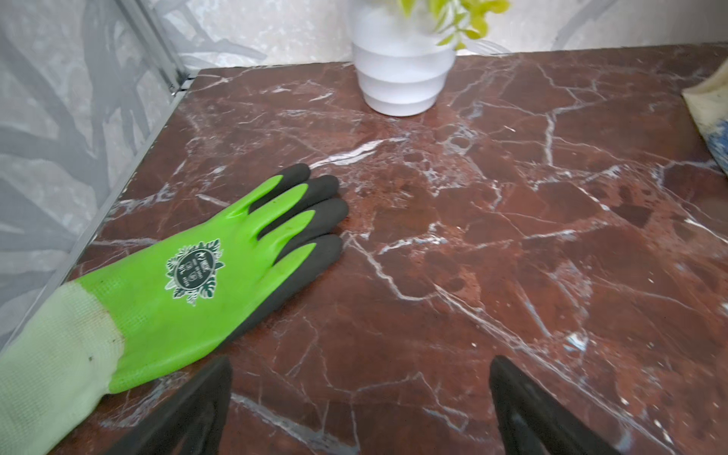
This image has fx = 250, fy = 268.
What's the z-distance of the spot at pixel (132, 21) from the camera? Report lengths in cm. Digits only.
33.2
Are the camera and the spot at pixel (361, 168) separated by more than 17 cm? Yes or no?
yes
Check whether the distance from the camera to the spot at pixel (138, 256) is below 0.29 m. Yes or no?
yes
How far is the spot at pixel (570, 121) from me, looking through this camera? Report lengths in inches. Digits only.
11.0
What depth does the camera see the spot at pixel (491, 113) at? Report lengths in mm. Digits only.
290
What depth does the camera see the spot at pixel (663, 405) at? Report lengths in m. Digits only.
0.144
